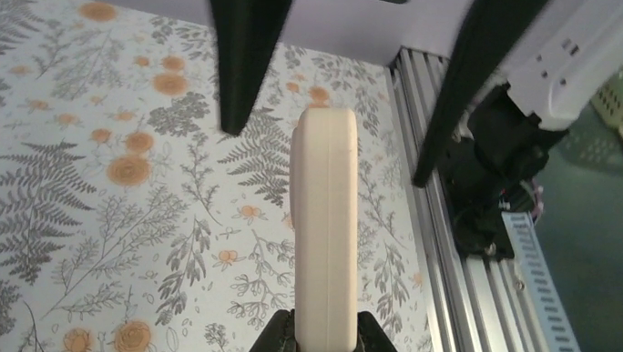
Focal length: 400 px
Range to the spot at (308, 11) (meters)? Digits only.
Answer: 0.648
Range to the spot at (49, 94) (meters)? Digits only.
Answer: 0.448
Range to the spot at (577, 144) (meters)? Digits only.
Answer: 0.648
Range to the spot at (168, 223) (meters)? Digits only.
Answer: 0.385
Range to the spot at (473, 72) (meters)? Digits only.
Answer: 0.118
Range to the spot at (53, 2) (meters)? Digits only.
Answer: 0.549
